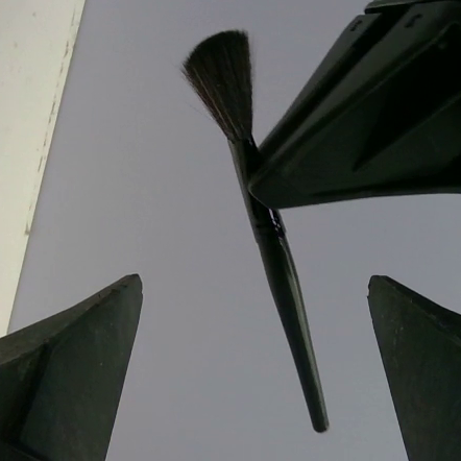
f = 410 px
depth reading for the black brush seen at (218, 67): 128 mm
left/right shift for the black brush seen at (218, 67): left 10 mm
